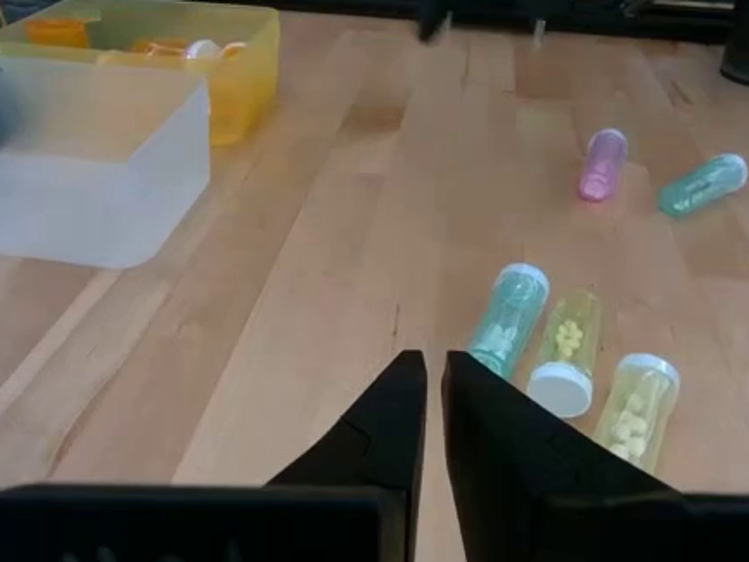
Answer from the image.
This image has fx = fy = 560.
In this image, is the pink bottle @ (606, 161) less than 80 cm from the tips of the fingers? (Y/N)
Y
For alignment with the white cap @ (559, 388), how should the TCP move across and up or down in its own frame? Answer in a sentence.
Move the gripper 6.6 cm right and 7.0 cm down.
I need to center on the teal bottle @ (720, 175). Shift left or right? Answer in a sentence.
The answer is right.
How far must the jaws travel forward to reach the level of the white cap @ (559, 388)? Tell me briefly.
Something like 11.4 cm.
